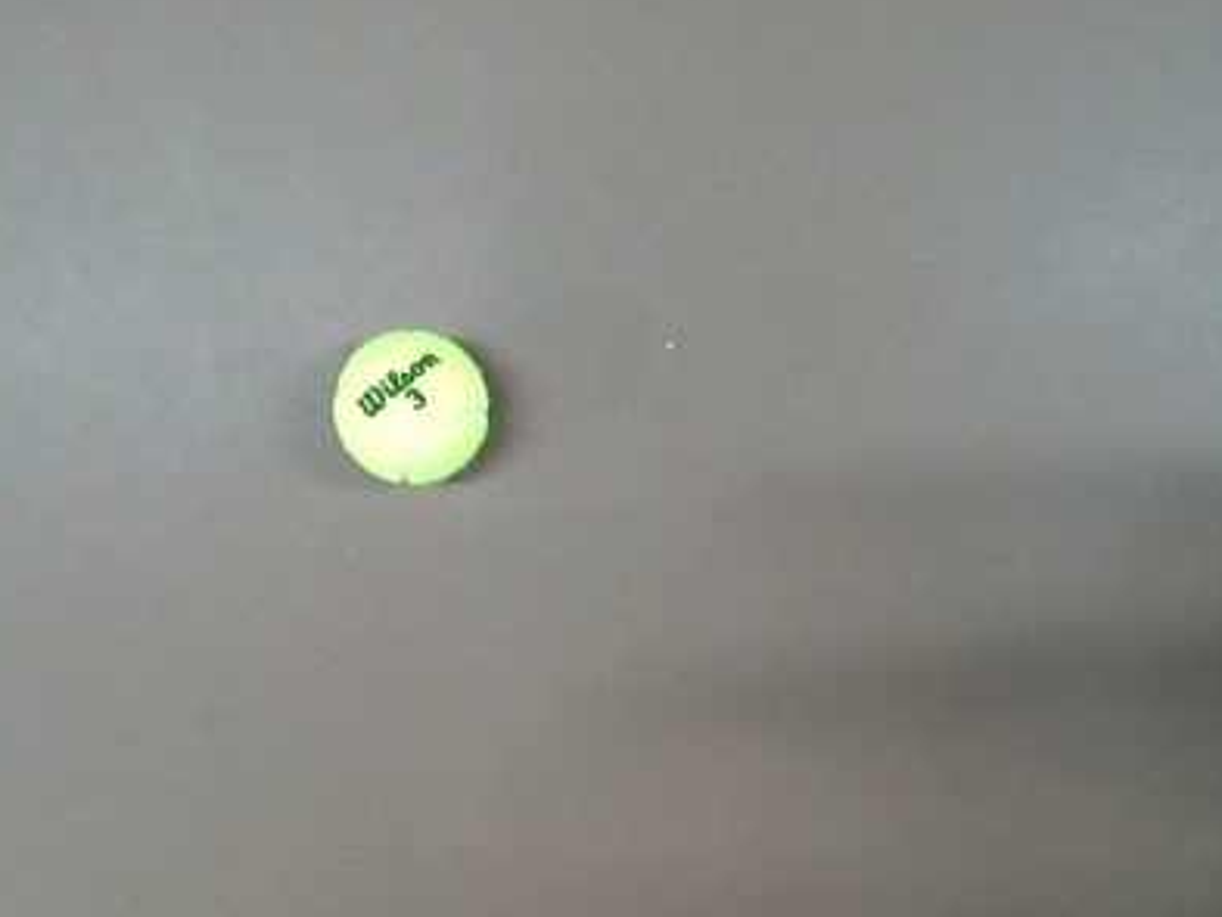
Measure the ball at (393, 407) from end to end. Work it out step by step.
True span ≈ 6.8 cm
Endpoints: (334, 407), (489, 407)
Span in the image = 489 - 334 = 155 px
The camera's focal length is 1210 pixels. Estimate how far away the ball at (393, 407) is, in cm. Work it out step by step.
Depth = focal length · true span / span in the image = 1210 · 6.8 / 155 = 53.1 cm
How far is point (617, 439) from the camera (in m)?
0.581
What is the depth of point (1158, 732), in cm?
60.9
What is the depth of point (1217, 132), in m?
0.552
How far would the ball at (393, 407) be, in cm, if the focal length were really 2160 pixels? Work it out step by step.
Depth = focal length · true span / span in the image = 2160 · 6.8 / 155 = 94.8 cm
